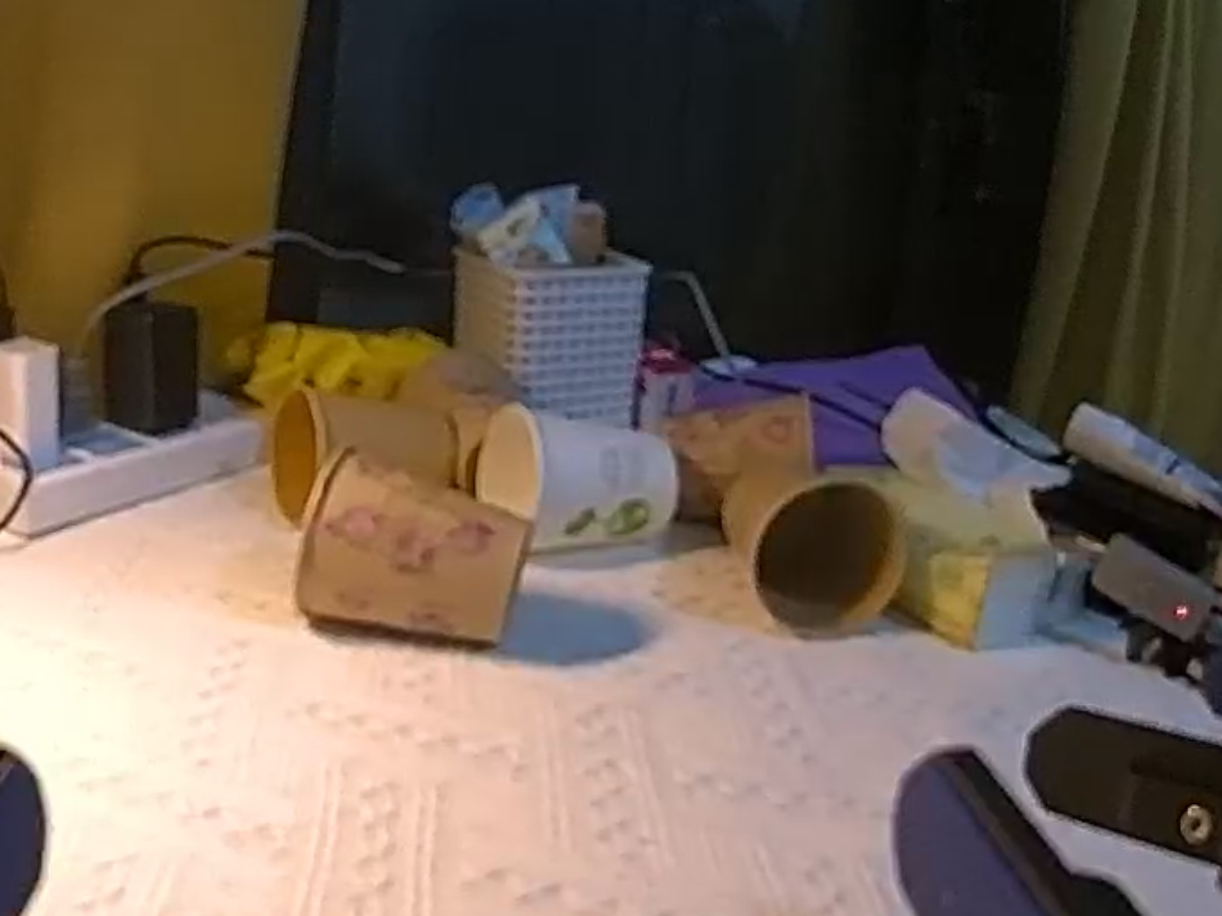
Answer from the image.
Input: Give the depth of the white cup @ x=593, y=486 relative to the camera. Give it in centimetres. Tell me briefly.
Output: Somewhere near 52 centimeters.
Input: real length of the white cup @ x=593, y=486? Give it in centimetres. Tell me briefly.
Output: Best guess, 10 centimeters.
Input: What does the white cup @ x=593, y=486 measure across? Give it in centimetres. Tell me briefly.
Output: Probably around 6 centimeters.
